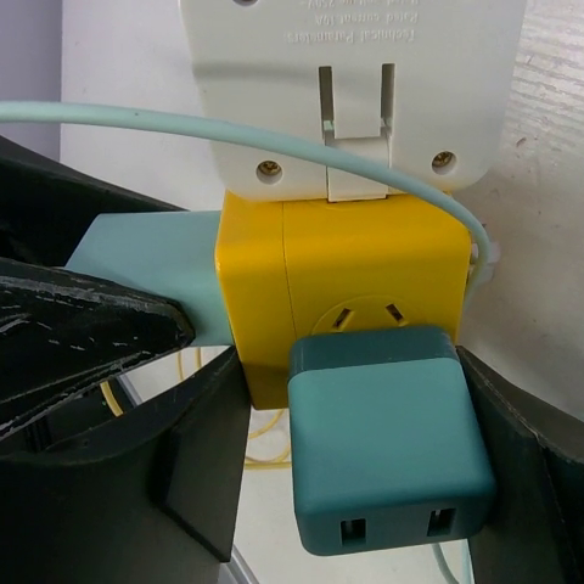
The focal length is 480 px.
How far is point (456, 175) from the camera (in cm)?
10.8
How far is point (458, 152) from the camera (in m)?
0.103
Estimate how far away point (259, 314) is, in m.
0.113
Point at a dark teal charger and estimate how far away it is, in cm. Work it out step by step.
Position in the image: (388, 450)
Edge pixels: (375, 331), (401, 546)
Apparent span = √((401 − 375)² + (546 − 331)²) = 217 px
Actual span ≈ 4.8 cm
Depth = focal length × actual span / apparent span = 480 × 4.8 / 217 = 10.6 cm
